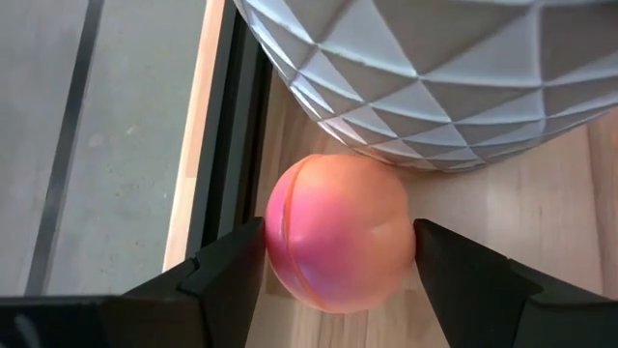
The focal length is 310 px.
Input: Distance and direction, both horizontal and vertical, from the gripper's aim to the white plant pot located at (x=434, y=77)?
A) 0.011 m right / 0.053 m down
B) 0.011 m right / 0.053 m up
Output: B
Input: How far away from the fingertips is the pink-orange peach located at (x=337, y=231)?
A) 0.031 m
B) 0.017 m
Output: B
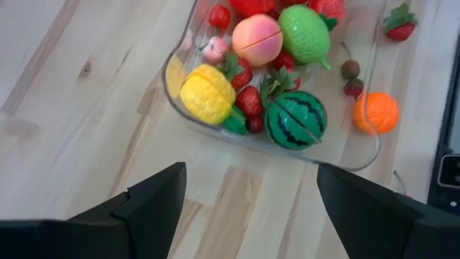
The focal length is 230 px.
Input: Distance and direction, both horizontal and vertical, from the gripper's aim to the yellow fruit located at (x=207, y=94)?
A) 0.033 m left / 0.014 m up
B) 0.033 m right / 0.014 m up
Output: A
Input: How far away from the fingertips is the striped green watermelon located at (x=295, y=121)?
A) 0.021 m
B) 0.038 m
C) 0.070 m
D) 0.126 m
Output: D
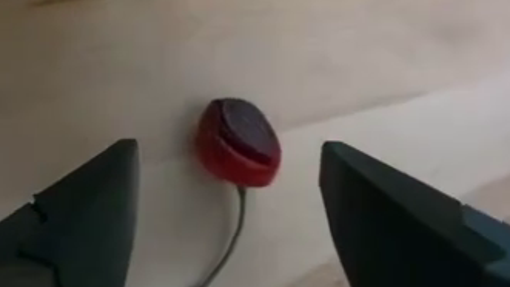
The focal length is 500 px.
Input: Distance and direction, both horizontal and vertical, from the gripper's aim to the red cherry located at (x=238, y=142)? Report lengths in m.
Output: 0.002 m right / 0.000 m up
